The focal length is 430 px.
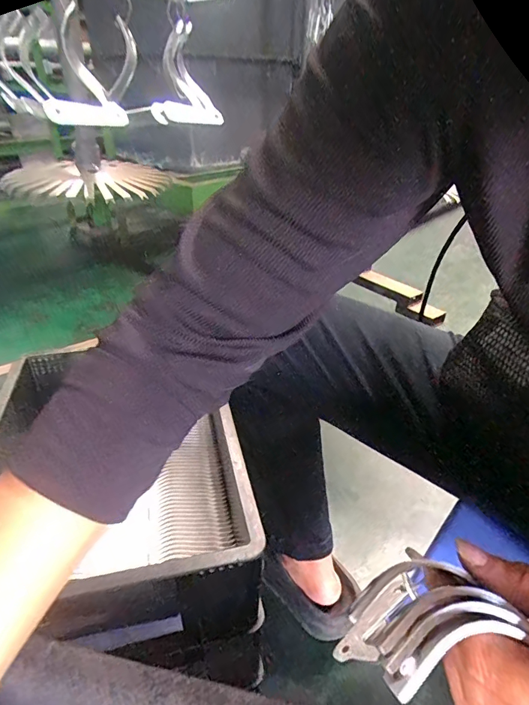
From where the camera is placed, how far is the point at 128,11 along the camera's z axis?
38.8 cm

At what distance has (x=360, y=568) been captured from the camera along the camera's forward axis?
2.256 feet

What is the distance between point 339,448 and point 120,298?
0.94 metres

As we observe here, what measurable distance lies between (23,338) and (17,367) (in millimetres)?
917

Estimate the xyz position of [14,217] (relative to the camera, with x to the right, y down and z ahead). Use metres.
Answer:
(-0.924, -0.498, 1.573)

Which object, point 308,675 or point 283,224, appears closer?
point 283,224

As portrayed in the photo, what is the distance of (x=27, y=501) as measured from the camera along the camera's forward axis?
0.653 feet

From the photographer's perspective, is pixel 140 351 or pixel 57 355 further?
pixel 57 355

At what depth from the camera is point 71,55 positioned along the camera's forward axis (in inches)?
14.80

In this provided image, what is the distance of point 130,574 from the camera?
29.9 cm

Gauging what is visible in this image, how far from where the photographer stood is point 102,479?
0.700 feet

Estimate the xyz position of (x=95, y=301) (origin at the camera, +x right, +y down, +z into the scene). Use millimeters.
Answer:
(-540, -161, 1355)

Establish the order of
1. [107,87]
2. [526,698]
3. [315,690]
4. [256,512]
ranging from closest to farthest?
[526,698]
[256,512]
[107,87]
[315,690]

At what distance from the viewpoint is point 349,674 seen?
1.716ft

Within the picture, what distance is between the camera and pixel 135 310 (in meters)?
0.22

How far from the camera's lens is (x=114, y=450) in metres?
0.22

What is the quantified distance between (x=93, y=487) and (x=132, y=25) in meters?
0.42

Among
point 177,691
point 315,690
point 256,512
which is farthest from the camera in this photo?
point 315,690

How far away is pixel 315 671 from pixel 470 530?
27.7 centimetres

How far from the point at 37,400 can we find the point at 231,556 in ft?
1.20

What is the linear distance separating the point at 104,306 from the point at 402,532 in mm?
1092

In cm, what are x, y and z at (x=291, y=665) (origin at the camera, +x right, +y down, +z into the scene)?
(3.4, 39.5, 53.5)

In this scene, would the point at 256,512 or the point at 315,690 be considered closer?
the point at 256,512
